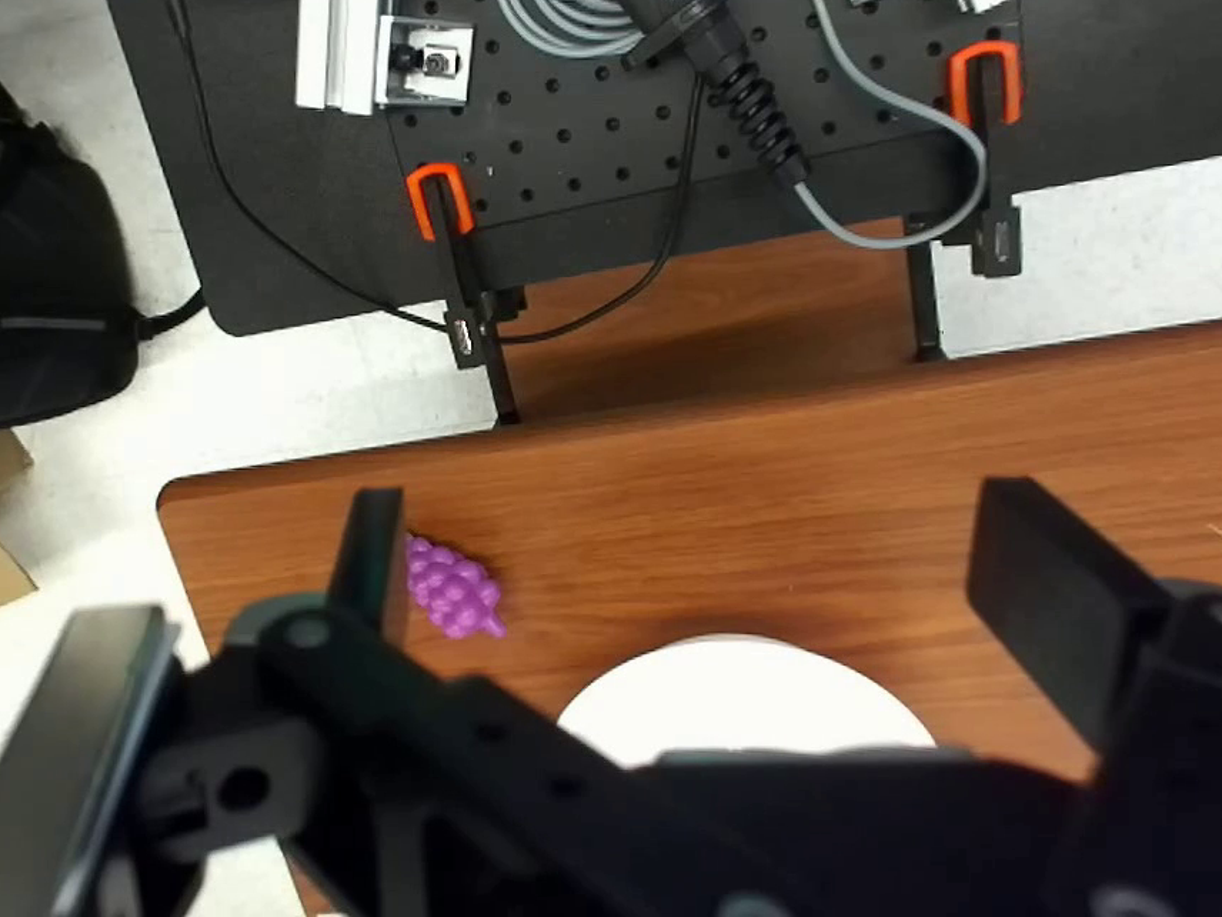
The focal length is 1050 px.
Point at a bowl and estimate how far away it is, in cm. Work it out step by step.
Location: (743, 699)
Endpoints: (569, 706), (881, 686)
Size in pixels = √((881 − 569)² + (706 − 686)²) = 313 px
Physical size ≈ 15.2 cm
Depth = focal length × physical size ÷ size in pixels = 1050 × 15.2 ÷ 313 = 51.0 cm
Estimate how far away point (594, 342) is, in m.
1.117
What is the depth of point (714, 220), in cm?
54.6
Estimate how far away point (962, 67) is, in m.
0.478
